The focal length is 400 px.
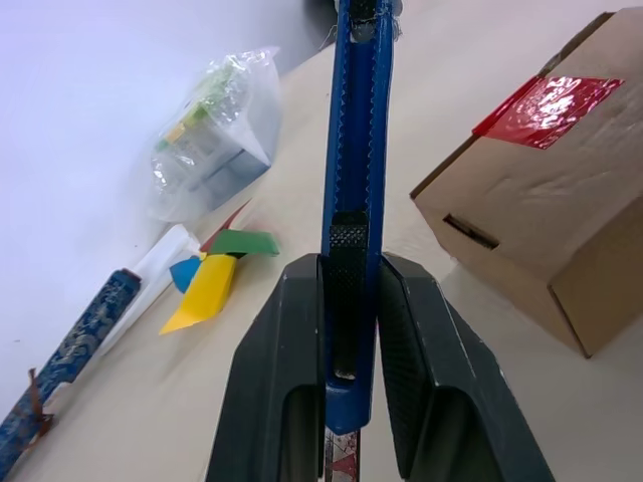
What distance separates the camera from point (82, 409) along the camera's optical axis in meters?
0.48

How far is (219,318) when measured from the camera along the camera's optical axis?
39.4cm

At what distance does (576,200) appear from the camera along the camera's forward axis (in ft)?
0.48

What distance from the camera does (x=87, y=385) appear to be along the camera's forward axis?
20.17 inches

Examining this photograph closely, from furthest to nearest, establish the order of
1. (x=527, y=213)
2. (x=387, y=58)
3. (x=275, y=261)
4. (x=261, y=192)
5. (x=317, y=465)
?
(x=261, y=192) > (x=275, y=261) > (x=527, y=213) > (x=387, y=58) > (x=317, y=465)

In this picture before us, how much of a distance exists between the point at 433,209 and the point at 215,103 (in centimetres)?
45.7

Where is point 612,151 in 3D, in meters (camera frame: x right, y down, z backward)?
(0.113, -0.035, -0.151)

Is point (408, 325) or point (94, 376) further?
point (94, 376)

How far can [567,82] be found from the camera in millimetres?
195

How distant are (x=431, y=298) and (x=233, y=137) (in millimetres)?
541

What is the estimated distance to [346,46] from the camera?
0.10 meters

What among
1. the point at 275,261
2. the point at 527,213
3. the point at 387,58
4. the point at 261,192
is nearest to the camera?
the point at 387,58

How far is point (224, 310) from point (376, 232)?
1.095ft

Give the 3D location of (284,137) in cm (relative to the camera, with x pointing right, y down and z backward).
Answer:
(-5.8, -17.0, -64.4)

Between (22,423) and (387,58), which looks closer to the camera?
(387,58)

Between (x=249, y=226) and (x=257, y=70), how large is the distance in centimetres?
26.0

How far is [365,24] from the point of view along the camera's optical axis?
0.326ft

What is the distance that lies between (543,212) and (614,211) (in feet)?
0.08

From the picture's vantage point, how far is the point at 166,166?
2.139 ft

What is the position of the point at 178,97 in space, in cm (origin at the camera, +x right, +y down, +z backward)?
(-25.7, -26.1, -71.5)

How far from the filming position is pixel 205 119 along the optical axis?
1.870 ft

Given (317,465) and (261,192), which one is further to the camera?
(261,192)

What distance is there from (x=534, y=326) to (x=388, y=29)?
147mm
